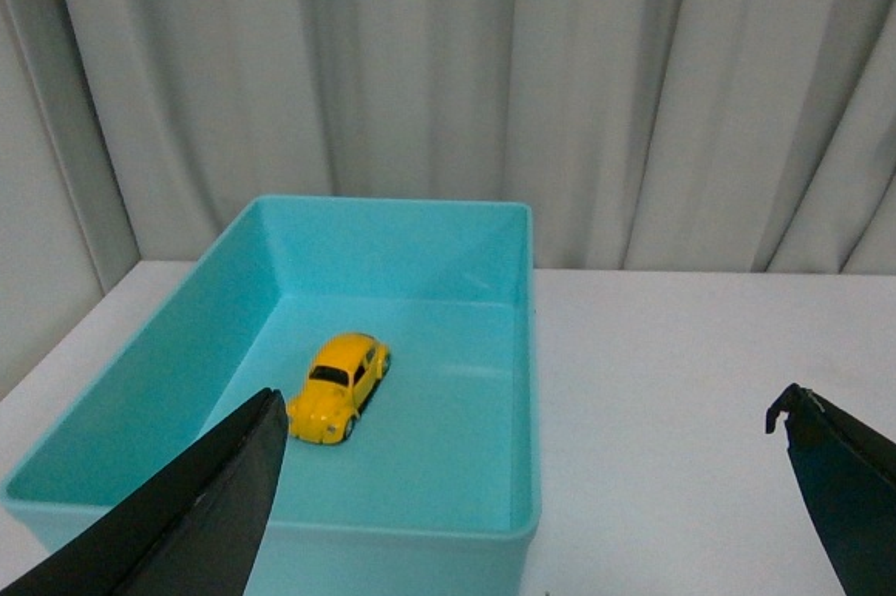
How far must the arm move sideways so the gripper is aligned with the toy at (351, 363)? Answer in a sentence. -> The lateral move that lines the hand up with the toy at (351, 363) is 0.09 m to the left.
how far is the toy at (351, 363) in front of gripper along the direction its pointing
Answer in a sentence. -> The fingertips would come level with the toy at (351, 363) after a forward move of 0.24 m.
